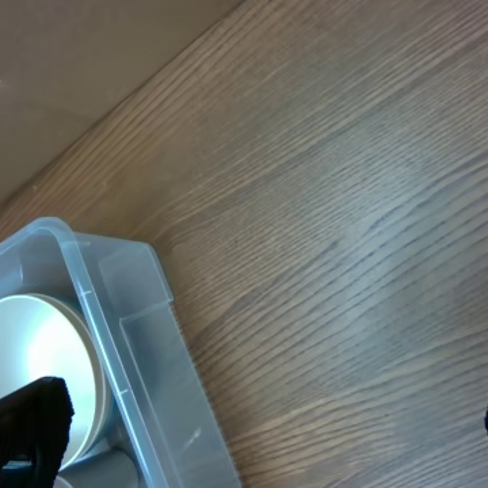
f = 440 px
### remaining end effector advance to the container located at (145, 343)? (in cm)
26.5 cm

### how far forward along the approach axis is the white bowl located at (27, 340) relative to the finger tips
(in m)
0.284 m

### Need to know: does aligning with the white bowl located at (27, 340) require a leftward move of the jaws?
yes

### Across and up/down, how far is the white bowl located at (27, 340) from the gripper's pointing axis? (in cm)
left 24.8 cm, then down 20.1 cm

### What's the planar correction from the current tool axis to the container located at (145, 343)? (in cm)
left 12.2 cm, then down 18.8 cm

